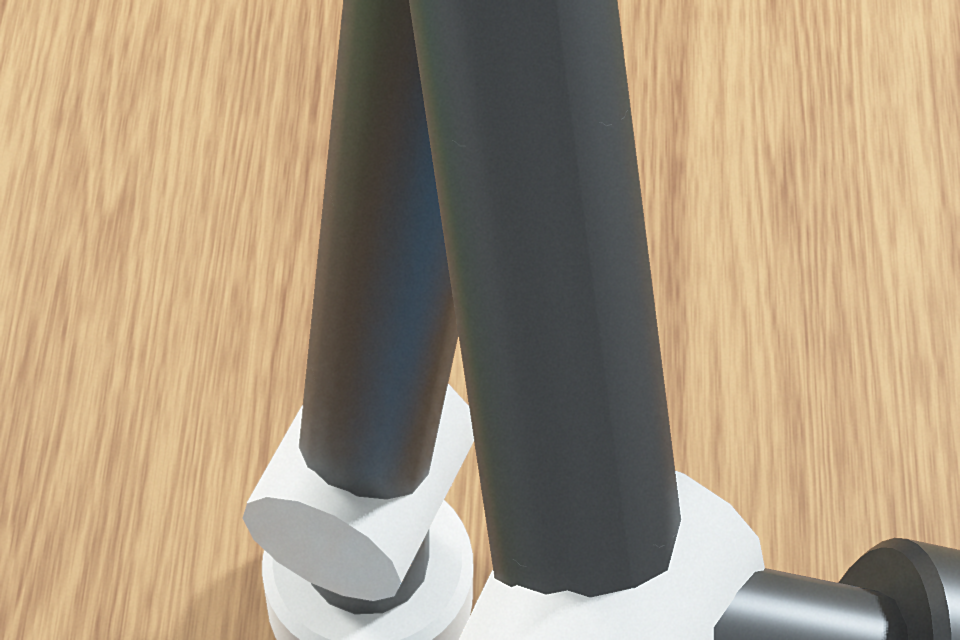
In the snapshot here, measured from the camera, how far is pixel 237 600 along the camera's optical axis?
856mm

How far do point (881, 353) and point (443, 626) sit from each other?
0.229 meters

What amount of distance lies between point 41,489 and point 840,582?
0.406 metres

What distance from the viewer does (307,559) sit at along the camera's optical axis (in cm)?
76.9

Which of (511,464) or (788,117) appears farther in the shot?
(788,117)

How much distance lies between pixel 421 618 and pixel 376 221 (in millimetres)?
254

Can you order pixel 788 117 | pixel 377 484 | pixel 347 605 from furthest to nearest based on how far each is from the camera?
1. pixel 788 117
2. pixel 347 605
3. pixel 377 484

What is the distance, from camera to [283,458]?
75.4 cm

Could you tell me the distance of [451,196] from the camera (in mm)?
490

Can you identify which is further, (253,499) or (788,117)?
(788,117)

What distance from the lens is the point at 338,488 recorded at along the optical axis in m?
0.738

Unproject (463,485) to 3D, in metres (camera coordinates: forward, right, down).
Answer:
(0.885, -0.007, 0.065)

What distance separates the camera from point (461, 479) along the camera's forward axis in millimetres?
887

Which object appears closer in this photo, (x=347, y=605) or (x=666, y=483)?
(x=666, y=483)

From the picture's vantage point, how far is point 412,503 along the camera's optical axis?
0.750m

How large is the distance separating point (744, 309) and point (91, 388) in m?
0.271

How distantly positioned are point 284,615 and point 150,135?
259 millimetres

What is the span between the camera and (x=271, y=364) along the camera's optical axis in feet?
3.003

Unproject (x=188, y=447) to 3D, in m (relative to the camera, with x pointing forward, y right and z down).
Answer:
(0.893, -0.116, 0.051)

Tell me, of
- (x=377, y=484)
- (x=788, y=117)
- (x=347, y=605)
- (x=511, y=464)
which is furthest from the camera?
(x=788, y=117)

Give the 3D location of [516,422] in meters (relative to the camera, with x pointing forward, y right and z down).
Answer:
(0.496, 0.008, 0.023)

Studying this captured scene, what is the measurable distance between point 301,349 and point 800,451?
0.679 feet

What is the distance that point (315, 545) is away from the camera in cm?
75.7
